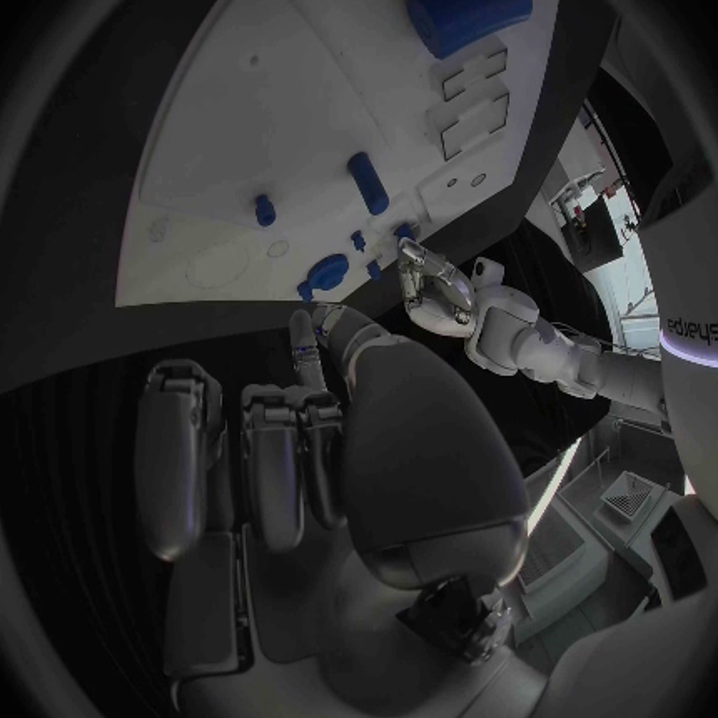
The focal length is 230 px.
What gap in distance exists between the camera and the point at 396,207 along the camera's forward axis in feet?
0.781

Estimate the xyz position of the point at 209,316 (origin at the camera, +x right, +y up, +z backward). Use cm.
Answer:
(-19.4, 4.5, -25.1)

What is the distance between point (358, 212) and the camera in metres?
0.224

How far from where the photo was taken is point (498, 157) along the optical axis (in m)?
0.204

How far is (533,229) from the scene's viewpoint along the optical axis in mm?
1208

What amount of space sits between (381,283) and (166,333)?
1.452 feet

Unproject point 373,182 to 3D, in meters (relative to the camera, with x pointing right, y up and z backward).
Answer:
(0.010, 0.097, -0.136)

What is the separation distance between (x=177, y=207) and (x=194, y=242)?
52 mm

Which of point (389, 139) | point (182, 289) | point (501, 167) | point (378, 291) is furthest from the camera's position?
point (378, 291)

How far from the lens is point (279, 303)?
337mm

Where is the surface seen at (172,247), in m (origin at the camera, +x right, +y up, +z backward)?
(-0.143, 0.069, -0.128)

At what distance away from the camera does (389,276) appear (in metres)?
0.507

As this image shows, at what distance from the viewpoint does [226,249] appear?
0.169 meters

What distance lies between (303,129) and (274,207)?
2.21 inches

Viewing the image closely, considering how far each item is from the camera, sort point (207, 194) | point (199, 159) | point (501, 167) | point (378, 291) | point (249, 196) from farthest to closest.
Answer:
point (378, 291), point (501, 167), point (249, 196), point (207, 194), point (199, 159)

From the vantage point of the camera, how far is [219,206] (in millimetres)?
114

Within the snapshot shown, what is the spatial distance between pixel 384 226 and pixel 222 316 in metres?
0.236

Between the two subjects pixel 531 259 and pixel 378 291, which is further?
pixel 531 259

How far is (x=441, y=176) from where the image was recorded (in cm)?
20.8

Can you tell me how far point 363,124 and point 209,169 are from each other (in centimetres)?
9.5

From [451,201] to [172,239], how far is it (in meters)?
0.323

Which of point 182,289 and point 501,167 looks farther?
point 501,167
